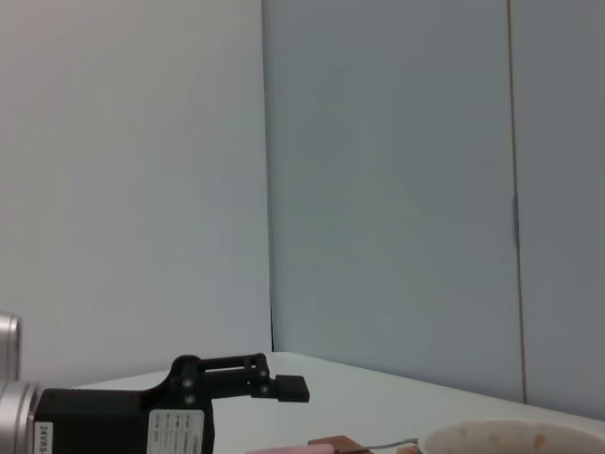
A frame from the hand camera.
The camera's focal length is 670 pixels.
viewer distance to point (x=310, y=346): 91.6 cm
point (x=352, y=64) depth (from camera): 83.4 cm
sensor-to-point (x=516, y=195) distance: 66.7 cm
